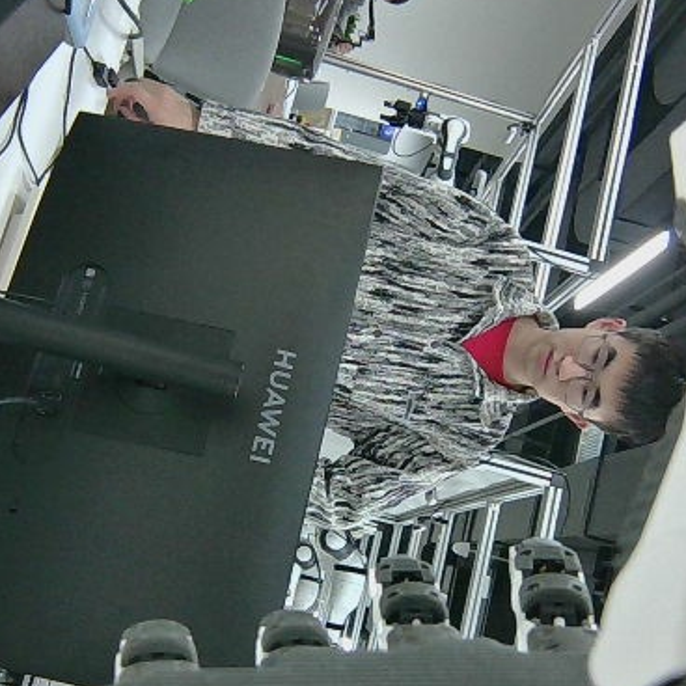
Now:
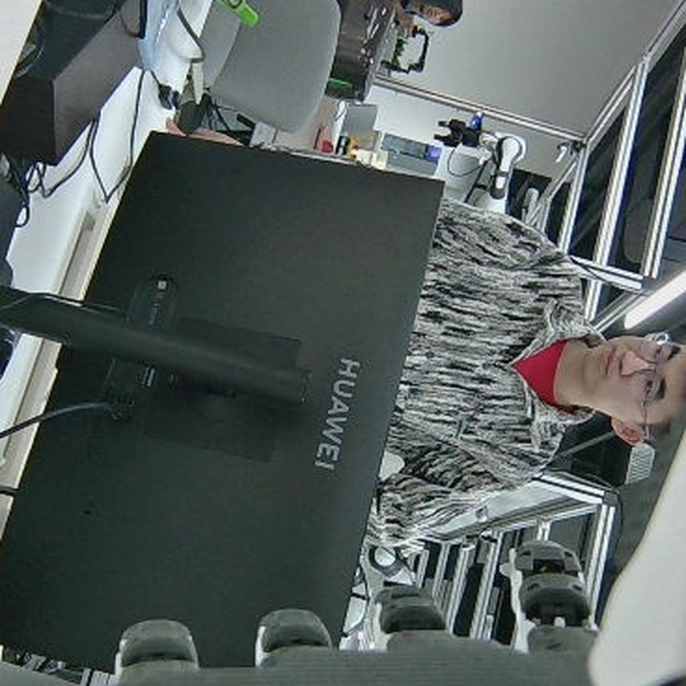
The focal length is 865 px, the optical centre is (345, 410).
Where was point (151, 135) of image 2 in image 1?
[79, 116]
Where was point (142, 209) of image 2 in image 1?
[67, 195]
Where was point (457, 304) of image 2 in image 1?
[405, 281]
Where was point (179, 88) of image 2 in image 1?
[115, 65]
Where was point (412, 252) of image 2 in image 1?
[351, 239]
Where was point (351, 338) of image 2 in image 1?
[287, 328]
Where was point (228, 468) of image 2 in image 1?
[160, 463]
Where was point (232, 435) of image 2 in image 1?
[164, 428]
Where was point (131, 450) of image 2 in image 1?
[59, 445]
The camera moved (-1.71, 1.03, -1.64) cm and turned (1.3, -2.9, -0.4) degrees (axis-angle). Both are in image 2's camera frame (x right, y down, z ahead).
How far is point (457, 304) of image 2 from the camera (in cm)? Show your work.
Same point in image 1: (405, 281)
Lens distortion: small
With the camera's turn undone = (405, 281) rotated by (-1.3, 2.9, 0.4) degrees = (450, 301)
Parallax in x = 450 - 457 = -7 px, too small to triangulate
Depth by eye: about 147.6 cm
